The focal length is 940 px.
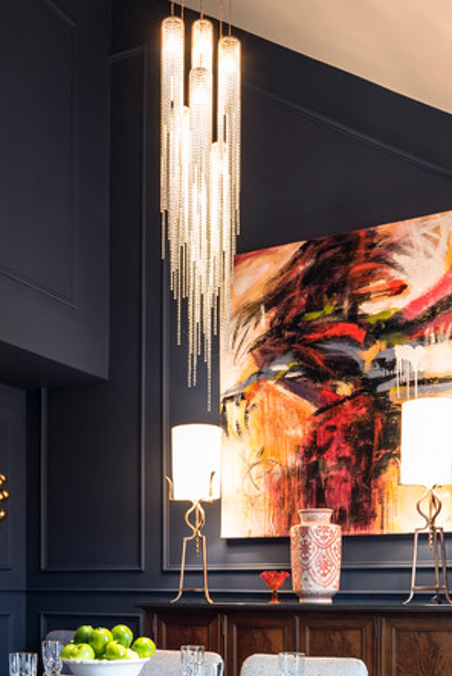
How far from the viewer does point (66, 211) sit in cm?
546

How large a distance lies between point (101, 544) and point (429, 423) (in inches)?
88.5

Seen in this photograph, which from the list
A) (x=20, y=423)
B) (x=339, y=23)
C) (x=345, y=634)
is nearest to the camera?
(x=345, y=634)

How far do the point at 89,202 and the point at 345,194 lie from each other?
1.57 m

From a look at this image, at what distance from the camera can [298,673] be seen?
2.44 meters

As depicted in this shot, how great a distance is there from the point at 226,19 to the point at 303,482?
256cm

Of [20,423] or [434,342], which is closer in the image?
[434,342]

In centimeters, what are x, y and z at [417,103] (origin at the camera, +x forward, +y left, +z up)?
(489, -95, 114)

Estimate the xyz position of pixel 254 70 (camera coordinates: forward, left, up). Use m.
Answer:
(5.44, -0.15, 1.44)

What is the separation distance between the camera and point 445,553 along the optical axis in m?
4.39

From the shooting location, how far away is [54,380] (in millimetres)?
5608

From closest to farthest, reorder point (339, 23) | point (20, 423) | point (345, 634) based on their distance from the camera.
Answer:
1. point (345, 634)
2. point (339, 23)
3. point (20, 423)

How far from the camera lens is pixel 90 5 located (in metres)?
5.91

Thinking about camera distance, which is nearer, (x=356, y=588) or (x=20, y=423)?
(x=356, y=588)

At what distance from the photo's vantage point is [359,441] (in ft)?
15.3

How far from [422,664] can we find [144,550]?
6.53 feet

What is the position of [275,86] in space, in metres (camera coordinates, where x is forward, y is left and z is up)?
(5.36, -0.27, 1.34)

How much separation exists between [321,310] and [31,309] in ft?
5.01

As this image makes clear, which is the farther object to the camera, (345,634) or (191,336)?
(191,336)

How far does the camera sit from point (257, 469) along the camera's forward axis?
493 centimetres

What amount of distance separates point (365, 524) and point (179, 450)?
1.02 m

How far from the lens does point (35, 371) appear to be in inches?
212

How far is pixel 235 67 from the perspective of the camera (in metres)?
3.30
